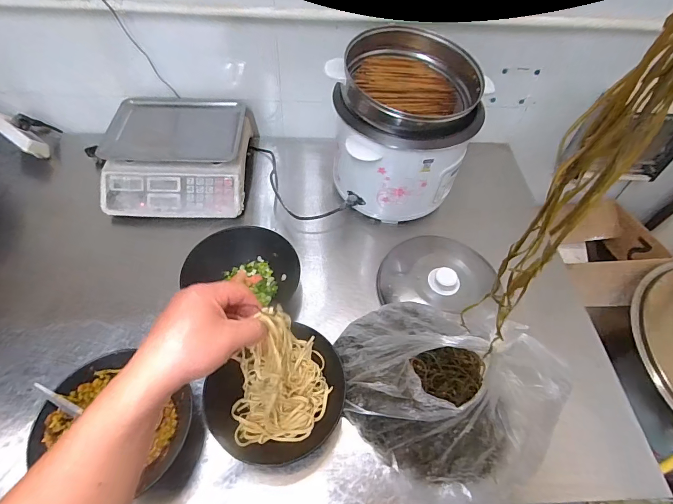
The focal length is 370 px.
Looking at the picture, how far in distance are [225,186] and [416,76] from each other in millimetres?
435

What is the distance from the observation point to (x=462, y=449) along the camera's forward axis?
441mm

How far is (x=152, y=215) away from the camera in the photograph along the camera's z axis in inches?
29.86

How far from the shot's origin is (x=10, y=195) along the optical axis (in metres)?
0.820

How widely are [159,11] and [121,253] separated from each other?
18.86 inches

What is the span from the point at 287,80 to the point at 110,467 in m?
0.797

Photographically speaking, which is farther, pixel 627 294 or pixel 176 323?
pixel 627 294

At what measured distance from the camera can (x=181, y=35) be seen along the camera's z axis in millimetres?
757

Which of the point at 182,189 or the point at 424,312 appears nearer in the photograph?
the point at 424,312

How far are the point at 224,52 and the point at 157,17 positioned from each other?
137 millimetres

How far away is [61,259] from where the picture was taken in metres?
0.773

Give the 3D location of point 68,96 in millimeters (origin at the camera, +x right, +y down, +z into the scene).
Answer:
(-623, -361, 867)

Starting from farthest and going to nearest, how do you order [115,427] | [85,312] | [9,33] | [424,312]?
[9,33] → [85,312] → [424,312] → [115,427]

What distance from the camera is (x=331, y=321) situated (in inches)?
26.70

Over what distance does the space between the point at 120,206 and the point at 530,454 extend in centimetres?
80.3

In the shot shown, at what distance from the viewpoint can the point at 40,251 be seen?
2.573 feet

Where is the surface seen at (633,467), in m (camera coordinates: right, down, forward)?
(0.478, 0.348, 0.602)

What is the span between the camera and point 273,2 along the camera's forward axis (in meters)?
0.755

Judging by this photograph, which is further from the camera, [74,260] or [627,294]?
[627,294]

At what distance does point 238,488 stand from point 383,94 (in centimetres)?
71.3

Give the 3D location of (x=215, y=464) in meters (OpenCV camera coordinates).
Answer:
(-0.192, 0.338, 0.594)

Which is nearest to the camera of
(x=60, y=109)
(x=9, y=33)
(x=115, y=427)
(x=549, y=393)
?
(x=115, y=427)

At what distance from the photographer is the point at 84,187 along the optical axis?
86.6 cm
